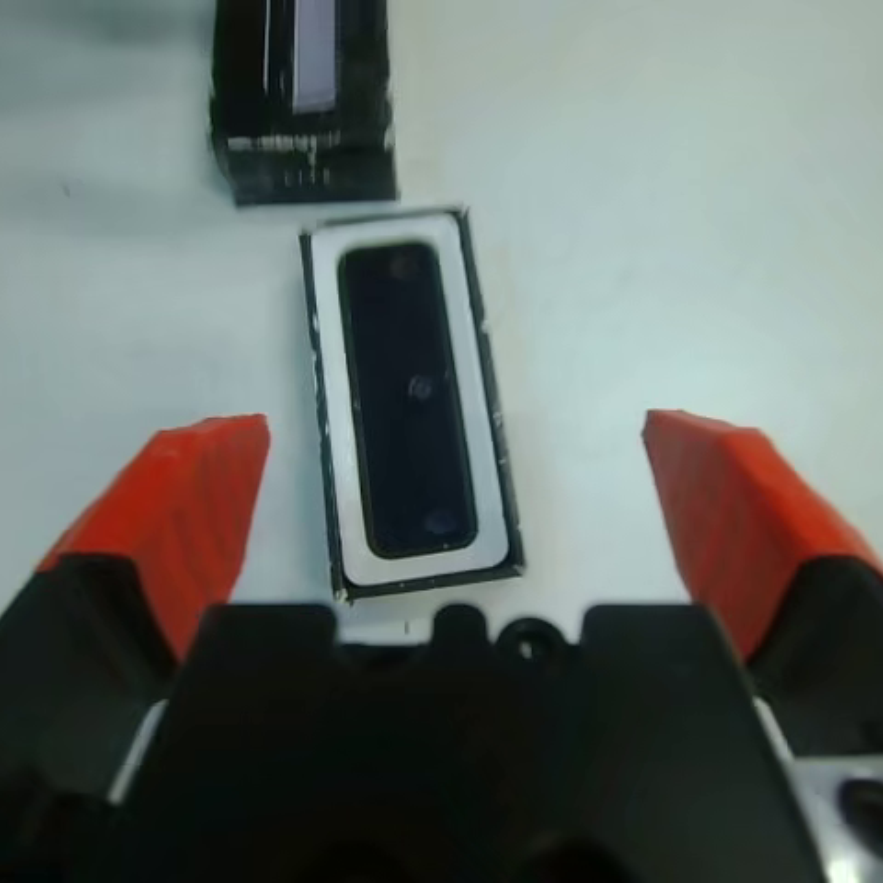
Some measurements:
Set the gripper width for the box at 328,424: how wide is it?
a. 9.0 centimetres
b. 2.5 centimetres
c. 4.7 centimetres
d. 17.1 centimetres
c
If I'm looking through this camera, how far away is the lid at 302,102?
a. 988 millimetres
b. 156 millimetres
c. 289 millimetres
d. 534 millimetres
b
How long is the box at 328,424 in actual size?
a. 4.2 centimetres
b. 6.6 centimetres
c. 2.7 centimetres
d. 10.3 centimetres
d
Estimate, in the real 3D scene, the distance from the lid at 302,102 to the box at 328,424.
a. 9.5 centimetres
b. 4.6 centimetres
a
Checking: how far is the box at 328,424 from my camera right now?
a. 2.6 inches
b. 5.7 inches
b
